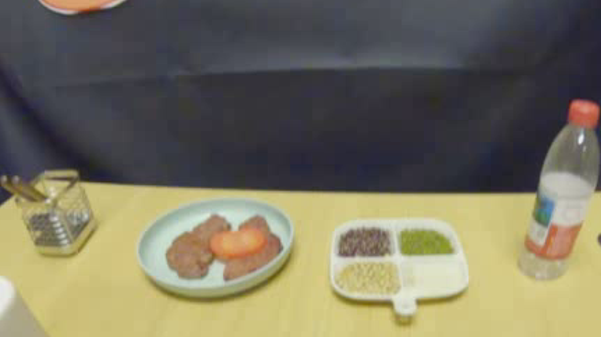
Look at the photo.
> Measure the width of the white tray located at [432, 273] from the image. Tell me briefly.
Just about 15.7 centimetres.
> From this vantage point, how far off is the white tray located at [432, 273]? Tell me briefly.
About 47.6 centimetres from the camera.
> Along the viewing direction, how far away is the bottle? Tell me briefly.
41.4 centimetres from the camera.
